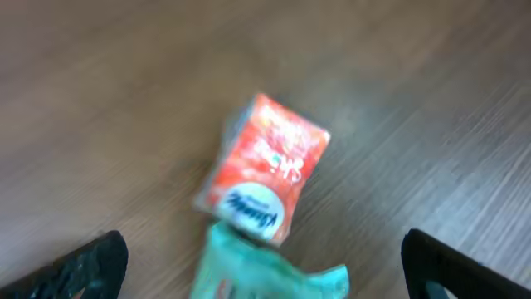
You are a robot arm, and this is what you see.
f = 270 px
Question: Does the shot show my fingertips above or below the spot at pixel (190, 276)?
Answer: In the shot, the fingertips are above the spot at pixel (190, 276).

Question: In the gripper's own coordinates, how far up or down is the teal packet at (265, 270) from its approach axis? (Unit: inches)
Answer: The gripper should go 1.7 inches down.

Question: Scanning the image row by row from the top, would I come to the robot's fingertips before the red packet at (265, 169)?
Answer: No.

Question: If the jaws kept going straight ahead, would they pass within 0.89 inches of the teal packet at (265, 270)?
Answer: No.

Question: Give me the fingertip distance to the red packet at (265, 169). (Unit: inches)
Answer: The gap is 2.1 inches.

